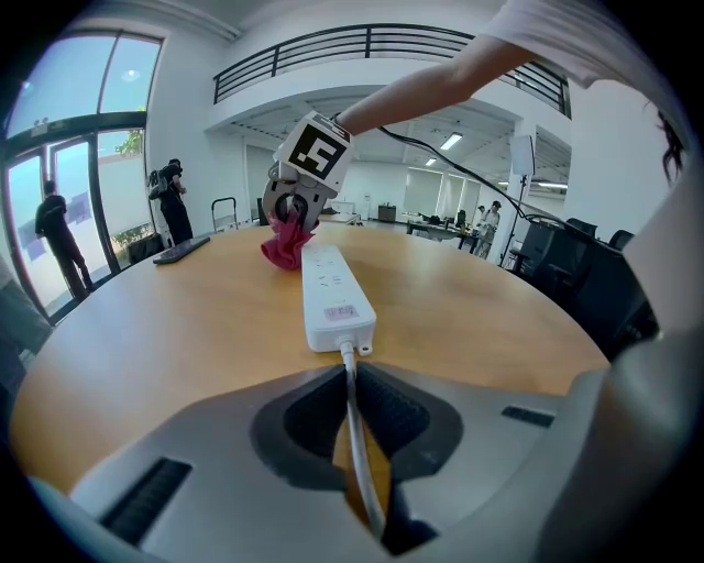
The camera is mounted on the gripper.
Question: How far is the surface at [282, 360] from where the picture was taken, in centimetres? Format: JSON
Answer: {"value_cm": 11.9}

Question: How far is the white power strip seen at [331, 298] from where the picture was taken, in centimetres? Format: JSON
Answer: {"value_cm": 15.0}

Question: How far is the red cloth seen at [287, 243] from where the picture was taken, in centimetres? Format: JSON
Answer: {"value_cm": 23.8}

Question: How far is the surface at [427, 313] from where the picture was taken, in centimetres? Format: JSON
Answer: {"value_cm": 18.9}

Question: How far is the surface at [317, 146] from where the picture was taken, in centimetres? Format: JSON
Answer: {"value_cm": 15.7}

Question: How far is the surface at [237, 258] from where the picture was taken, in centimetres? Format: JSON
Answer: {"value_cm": 27.3}

